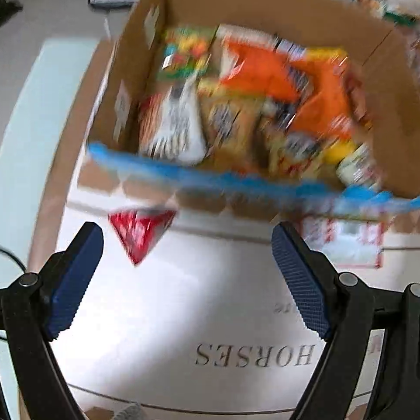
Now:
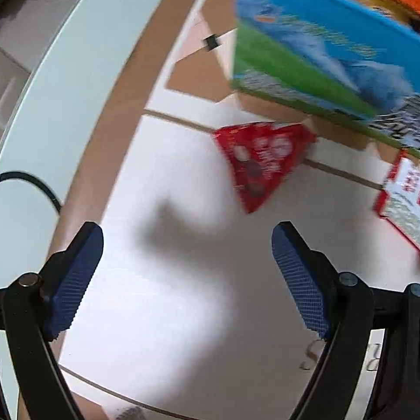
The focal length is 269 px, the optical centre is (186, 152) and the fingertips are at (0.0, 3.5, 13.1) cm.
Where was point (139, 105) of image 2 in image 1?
[62, 199]
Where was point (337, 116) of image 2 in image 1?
[196, 190]
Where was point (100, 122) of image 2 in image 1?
[40, 213]
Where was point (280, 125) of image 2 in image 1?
[140, 213]
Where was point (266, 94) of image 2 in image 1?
[144, 181]
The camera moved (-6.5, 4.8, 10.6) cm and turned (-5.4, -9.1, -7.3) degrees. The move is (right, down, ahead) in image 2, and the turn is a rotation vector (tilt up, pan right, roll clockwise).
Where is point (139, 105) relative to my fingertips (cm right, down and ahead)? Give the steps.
In image 1: (62, 199)
Lens distortion: too large to triangulate
Depth by eye ≈ 20.3 cm
Right of the camera = (x - centre x) · depth / focal length = (139 - 186) · 20.3 / 269 = -3.5 cm
Down from the camera = (y - centre y) · depth / focal length = (105 - 152) · 20.3 / 269 = -3.5 cm
From the fingertips = (right, down, depth) - fingertips = (-3.5, -3.5, 20.3) - (0.0, 3.5, 13.1) = (-3.5, -7.0, 7.2) cm
Between the fingers? no
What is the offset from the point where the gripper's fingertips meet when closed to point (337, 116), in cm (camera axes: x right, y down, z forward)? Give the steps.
In image 1: (196, 190)
Lens distortion: too large to triangulate
Depth by eye ≈ 17.2 cm
Right of the camera ≈ 11.0 cm
Down from the camera ≈ -2.6 cm
From the fingertips = (right, down, depth) - fingertips = (11.0, -2.6, 17.2) - (0.0, 3.5, 13.1) = (11.0, -6.1, 4.1) cm
Between the fingers? no
